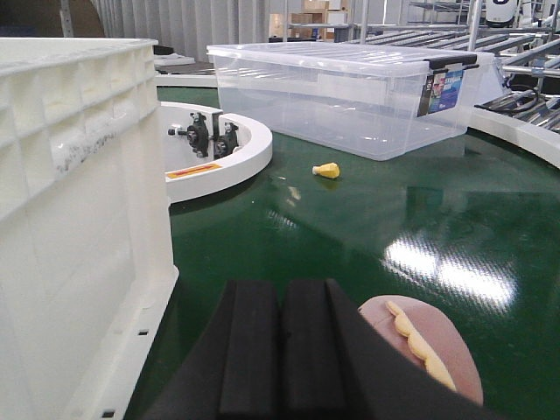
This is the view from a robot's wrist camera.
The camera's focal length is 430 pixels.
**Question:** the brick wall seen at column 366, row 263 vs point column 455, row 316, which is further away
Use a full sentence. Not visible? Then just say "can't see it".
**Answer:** can't see it

